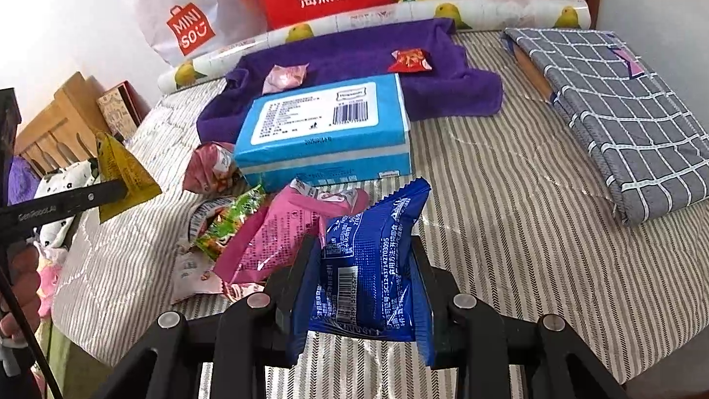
Suppose a sheet of paper hides the photo's right half. Would most of the grey checked cloth @ (593, 99) be hidden?
A. no
B. yes
=> B. yes
If the striped bed cover @ (517, 217) gets towed away from the middle of the image, which side goes first, left or right?
A. left
B. right
=> B. right
